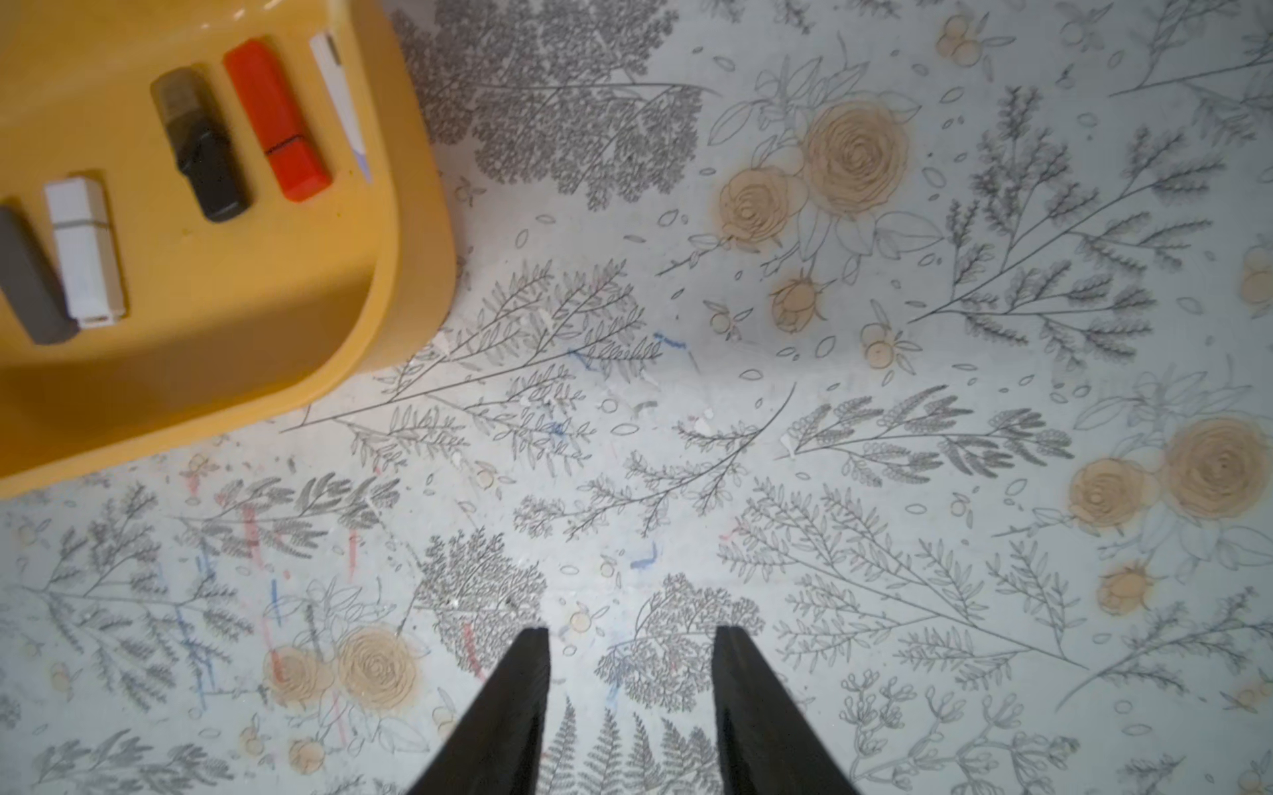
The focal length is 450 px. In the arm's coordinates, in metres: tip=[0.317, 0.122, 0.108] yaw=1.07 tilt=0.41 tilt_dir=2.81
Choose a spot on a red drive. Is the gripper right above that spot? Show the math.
Red drive: at (262, 89)
Going straight down, the gripper lands at: (648, 509)
Error right in the picture: about -0.151 m
Error up in the picture: about 0.155 m
Picture right, in the arm's axes = (cos(yaw), sin(yaw)) = (cos(1.07), sin(1.07)) = (0.480, 0.877)
Picture up, in the arm's axes = (-sin(yaw), cos(yaw)) = (-0.877, 0.480)
Move = error right * picture right + error up * picture up = -0.151 * (0.480, 0.877) + 0.155 * (-0.877, 0.480) = (-0.208, -0.058) m
Goal = tip + move = (0.317, 0.122) + (-0.208, -0.058) = (0.109, 0.064) m
Distance to move = sqrt((-0.208)^2 + (-0.058)^2) = 0.216 m
Lined up (within 0.02 m)? 0.216 >= 0.02, so no
